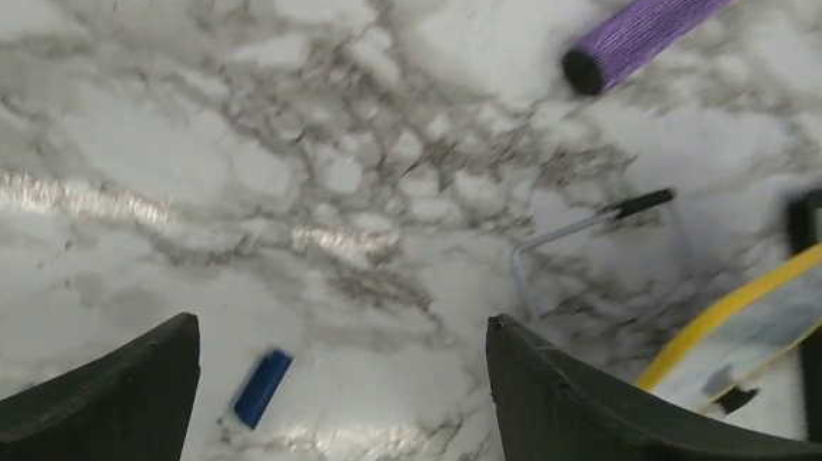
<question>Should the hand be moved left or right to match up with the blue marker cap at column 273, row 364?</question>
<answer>left</answer>
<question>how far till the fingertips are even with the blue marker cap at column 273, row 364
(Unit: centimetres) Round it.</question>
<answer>6</answer>
